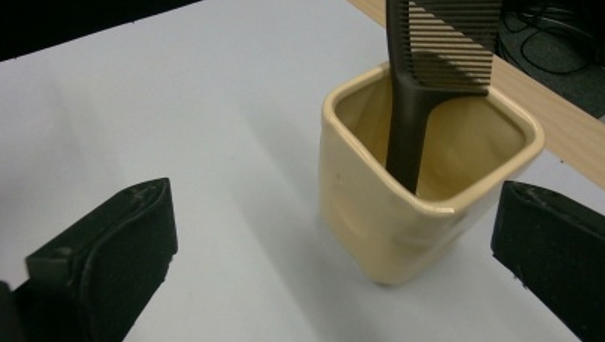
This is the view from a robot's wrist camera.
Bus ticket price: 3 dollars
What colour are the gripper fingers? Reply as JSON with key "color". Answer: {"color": "black"}
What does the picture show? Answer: A dark comb stands in a cream square cup on a table, with a gripper's fingers on either side.
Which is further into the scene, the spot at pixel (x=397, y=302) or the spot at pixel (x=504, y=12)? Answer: the spot at pixel (x=504, y=12)
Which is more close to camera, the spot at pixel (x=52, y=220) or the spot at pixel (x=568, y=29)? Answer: the spot at pixel (x=52, y=220)
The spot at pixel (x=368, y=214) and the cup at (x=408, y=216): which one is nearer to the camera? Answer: the cup at (x=408, y=216)
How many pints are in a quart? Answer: Two pints
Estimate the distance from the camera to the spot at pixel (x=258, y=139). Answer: 29.0 cm
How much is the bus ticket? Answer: The bus ticket costs 3 dollars.
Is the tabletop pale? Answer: Yes, the tabletop is pale.
